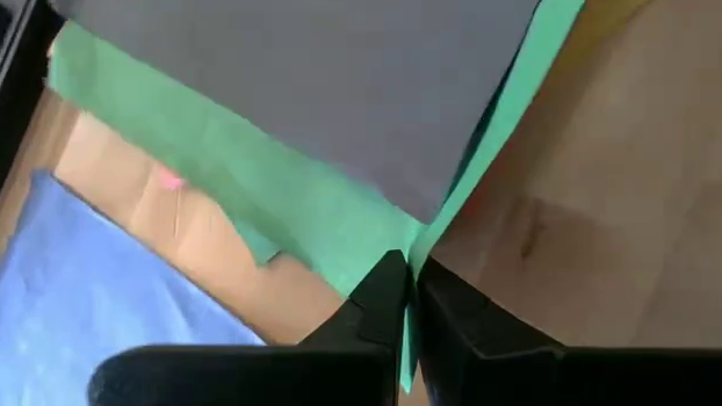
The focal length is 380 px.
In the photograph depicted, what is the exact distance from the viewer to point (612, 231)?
0.366 ft

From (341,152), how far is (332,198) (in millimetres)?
19

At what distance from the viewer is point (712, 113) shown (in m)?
0.106

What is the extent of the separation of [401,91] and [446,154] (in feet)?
0.106

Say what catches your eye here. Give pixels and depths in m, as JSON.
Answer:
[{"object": "thin green paper sheet", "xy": [284, 202], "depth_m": 0.164}]

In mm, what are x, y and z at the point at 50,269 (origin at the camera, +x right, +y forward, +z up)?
(-192, 234, -41)

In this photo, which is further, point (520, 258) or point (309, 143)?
point (309, 143)

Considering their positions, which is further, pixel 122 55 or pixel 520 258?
pixel 122 55

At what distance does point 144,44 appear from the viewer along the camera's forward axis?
20.8 centimetres

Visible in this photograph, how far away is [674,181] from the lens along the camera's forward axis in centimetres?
10.7

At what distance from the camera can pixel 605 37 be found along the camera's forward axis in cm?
12.1

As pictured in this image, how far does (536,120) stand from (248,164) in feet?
0.399

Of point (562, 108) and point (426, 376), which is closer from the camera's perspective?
point (426, 376)

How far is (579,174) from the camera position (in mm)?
118

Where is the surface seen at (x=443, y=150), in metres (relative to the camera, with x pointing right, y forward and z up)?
(0.030, 0.136, 0.019)

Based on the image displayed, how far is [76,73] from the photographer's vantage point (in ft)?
0.741

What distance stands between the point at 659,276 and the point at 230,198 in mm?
165

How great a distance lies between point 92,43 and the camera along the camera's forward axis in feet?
0.739
